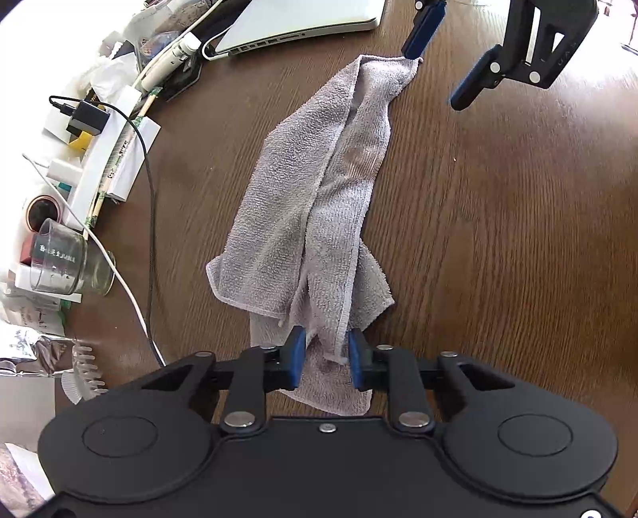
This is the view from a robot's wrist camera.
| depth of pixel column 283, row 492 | 40 mm. |
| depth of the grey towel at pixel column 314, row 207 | 192 mm. |
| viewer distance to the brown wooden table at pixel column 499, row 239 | 162 mm. |
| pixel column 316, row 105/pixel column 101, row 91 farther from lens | Pixel column 101, row 91. |
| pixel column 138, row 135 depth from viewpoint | 313 mm. |
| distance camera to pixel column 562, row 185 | 151 mm. |
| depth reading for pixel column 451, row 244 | 173 mm. |
